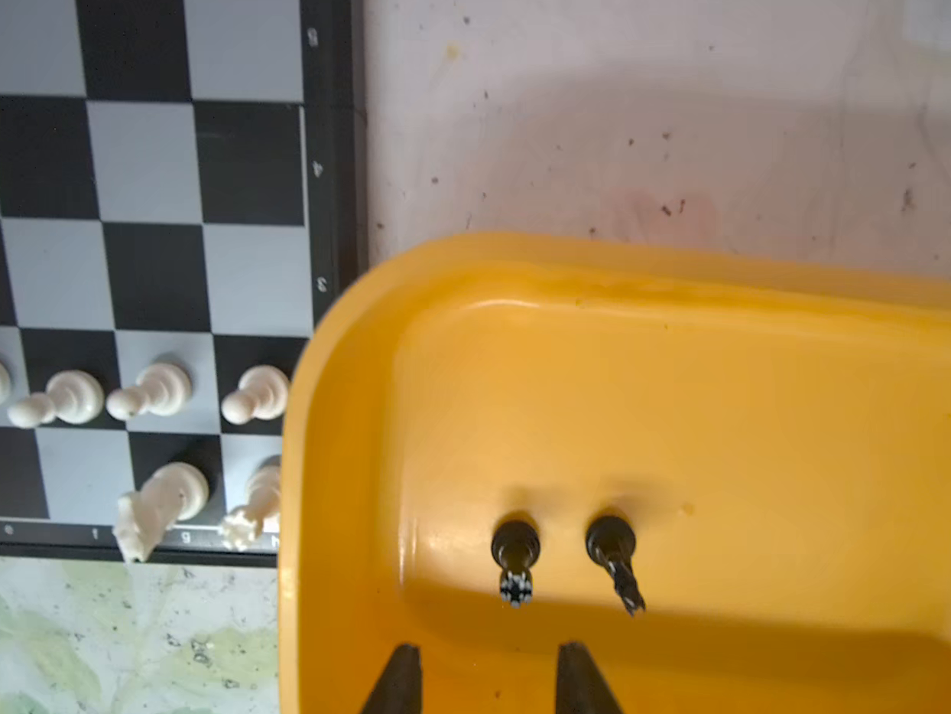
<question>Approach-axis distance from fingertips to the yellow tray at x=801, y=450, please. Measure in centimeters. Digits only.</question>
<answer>8.8</answer>
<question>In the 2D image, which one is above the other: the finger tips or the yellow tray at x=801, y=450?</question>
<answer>the yellow tray at x=801, y=450</answer>
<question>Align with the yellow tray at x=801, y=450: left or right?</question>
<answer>right</answer>
